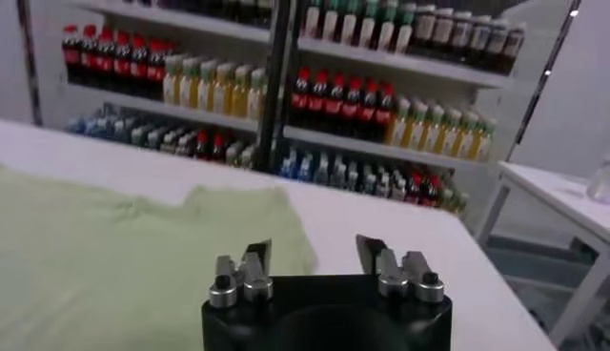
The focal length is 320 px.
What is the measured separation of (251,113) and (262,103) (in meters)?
0.12

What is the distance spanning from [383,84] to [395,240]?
104.3cm

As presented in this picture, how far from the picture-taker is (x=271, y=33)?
114.8 cm

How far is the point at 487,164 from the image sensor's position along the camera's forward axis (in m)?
1.32

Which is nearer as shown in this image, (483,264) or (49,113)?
(483,264)

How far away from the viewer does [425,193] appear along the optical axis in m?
1.39

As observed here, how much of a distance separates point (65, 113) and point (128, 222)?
1.47 m

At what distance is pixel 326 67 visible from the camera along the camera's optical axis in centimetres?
151.8

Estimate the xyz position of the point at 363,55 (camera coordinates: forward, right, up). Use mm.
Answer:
(1238, 216, 484)

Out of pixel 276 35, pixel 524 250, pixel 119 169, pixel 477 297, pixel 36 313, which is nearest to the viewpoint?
pixel 36 313

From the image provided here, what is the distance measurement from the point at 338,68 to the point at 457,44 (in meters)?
0.53

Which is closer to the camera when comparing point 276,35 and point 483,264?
point 483,264

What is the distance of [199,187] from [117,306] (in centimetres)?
27.1

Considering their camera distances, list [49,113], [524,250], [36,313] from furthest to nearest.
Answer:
[524,250] > [49,113] > [36,313]

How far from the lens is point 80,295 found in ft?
1.04

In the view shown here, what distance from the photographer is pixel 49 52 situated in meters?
1.35

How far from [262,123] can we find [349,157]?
51.4 cm

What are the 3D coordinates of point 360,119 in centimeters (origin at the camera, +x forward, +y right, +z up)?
(132.6, 21.9, 24.9)

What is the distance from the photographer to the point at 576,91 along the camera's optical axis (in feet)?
5.70

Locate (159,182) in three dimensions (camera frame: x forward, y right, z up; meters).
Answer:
(0.551, -0.261, -0.006)

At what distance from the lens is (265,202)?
54.8 centimetres

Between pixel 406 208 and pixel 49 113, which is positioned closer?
pixel 406 208

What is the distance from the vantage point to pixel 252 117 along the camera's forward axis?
4.394ft
